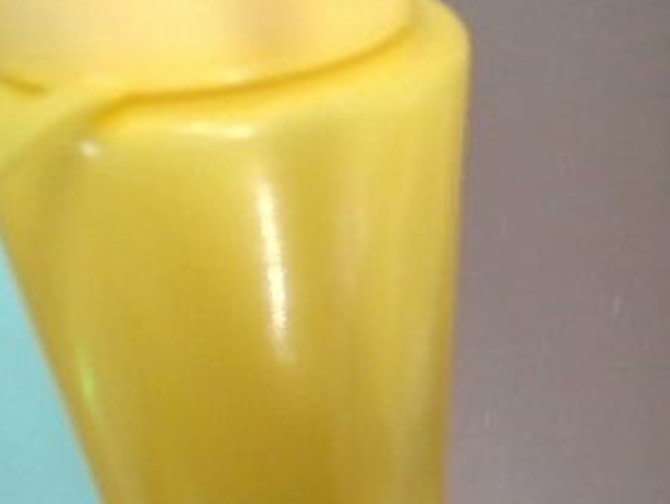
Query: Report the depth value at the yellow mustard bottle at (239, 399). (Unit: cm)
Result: 8.1 cm
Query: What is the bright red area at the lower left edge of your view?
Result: It's light turquoise, not red.
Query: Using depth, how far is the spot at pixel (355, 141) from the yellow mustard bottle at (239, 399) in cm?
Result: 2.4 cm
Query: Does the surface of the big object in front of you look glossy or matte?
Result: Glossy, with bright highlights.
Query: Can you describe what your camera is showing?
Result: I see a blurry close-up of a shiny yellow container-like object, with a dull grey-brown surface to its right and a patch of light turquoise at the lower left.
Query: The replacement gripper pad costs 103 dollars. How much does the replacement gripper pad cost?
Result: 103 dollars.
